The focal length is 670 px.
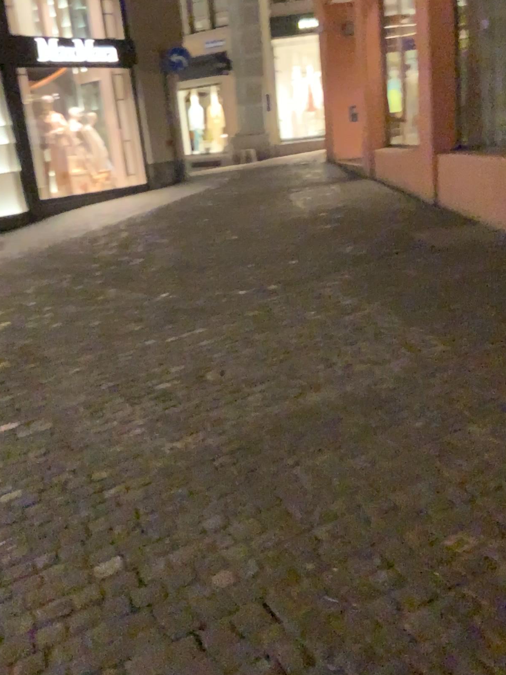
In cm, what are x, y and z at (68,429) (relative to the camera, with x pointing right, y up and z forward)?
(-96, -48, 354)

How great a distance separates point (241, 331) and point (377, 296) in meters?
0.99

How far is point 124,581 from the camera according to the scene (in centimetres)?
223

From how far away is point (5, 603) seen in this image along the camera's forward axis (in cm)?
223

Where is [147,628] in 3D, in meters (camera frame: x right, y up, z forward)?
(-0.31, -0.84, 2.00)

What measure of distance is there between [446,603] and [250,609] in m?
0.55

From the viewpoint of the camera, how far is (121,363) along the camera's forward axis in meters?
4.38

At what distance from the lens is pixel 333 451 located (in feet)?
9.12

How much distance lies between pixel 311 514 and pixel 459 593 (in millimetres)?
624

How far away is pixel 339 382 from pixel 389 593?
1.58m

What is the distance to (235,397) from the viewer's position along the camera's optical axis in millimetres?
3495

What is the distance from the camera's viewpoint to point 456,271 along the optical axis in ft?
16.2

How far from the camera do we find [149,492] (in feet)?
8.99

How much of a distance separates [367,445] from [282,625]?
3.33 feet

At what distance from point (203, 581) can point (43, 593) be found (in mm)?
539

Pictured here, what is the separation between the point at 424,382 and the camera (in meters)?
3.26

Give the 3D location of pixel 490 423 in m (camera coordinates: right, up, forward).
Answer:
(0.97, -0.35, 2.76)

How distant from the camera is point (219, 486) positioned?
2.69 metres
